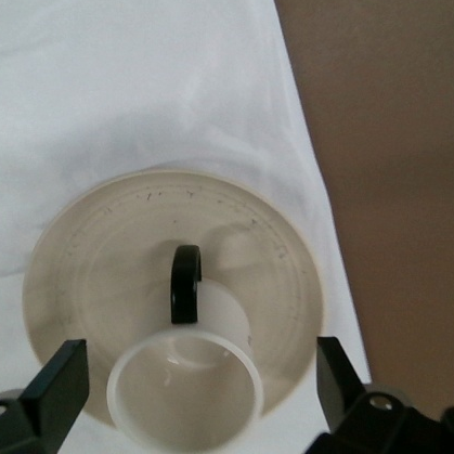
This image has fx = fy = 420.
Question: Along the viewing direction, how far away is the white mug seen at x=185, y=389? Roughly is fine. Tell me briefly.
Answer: It's about 32 centimeters away.

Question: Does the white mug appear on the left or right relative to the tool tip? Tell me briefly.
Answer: I'd say left.

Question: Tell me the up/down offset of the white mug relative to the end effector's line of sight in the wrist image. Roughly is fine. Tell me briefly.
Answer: That's 11 centimeters down, gripper frame.

